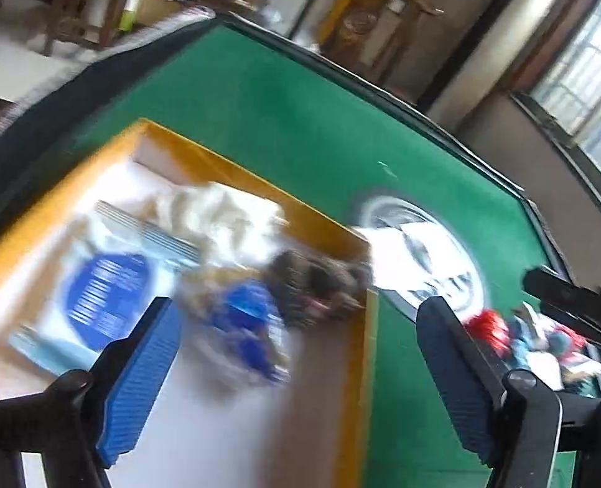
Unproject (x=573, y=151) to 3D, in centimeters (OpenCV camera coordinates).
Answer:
(138.7, -42.8, 154.8)

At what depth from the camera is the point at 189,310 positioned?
234 millimetres

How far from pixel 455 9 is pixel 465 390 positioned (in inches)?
100.94

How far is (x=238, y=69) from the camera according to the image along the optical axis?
20.79 inches

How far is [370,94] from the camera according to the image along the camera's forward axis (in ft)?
2.399

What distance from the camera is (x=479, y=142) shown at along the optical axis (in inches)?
84.49

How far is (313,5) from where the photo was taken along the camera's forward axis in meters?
1.088

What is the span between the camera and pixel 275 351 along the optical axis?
229 millimetres

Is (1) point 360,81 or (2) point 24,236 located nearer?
(2) point 24,236

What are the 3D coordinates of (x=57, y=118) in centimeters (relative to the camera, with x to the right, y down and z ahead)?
(-21.7, -10.6, 27.9)

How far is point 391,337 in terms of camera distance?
332 mm

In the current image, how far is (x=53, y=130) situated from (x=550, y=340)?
1.925 ft

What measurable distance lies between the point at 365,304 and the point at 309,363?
0.061m

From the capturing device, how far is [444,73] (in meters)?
2.053

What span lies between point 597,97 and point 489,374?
7.377 feet

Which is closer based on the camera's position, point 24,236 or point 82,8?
point 24,236

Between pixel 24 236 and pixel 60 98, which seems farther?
pixel 60 98

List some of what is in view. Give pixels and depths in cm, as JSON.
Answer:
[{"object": "green table", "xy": [317, 115], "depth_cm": 55.5}, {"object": "blue round label", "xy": [99, 289], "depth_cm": 19.9}, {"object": "white floor", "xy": [18, 66], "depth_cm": 127.9}]
